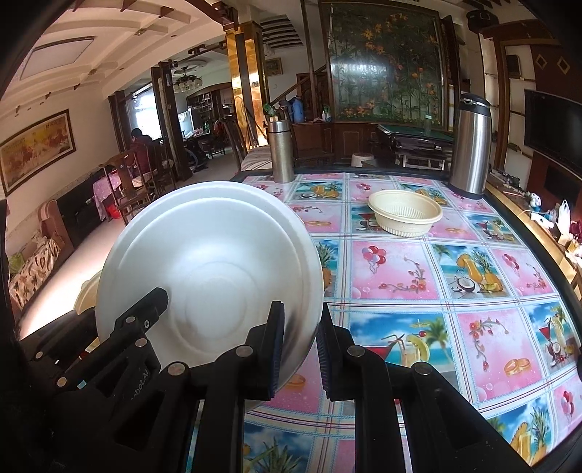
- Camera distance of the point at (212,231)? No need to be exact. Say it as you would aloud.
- Sixteen centimetres
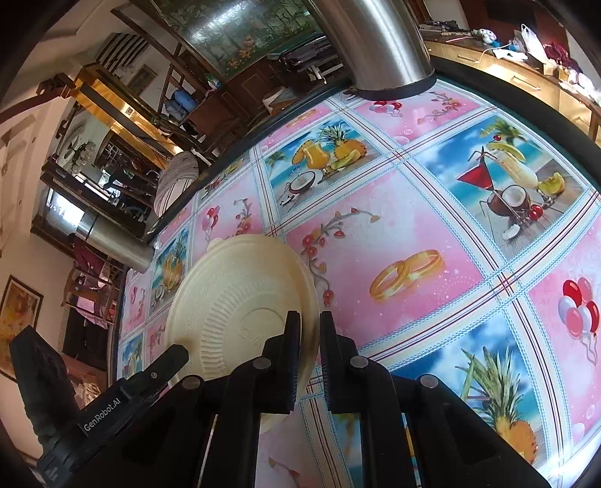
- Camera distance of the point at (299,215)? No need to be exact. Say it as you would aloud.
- Twenty-two centimetres
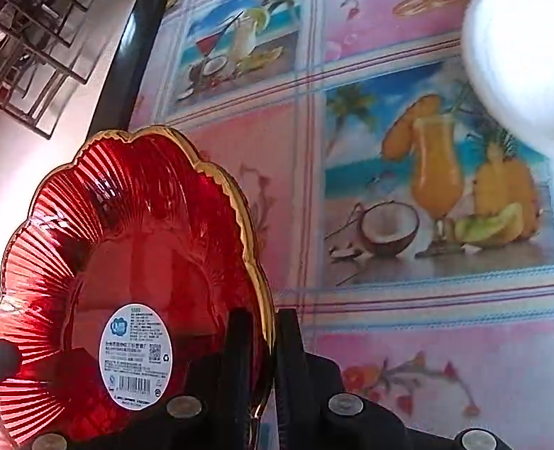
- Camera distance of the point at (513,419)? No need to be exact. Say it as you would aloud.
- Fifteen centimetres
